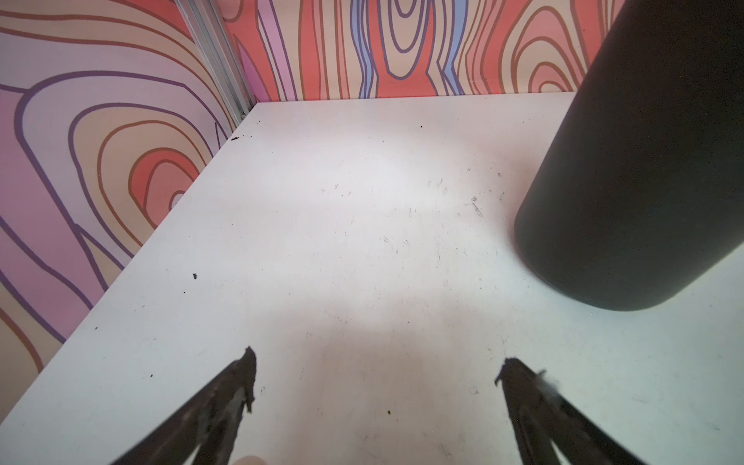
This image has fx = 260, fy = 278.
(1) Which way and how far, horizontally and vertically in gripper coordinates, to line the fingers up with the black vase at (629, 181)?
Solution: Right: 11.6 centimeters, up: 5.3 centimeters.
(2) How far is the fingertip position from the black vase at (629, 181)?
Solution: Roughly 13.8 centimeters.
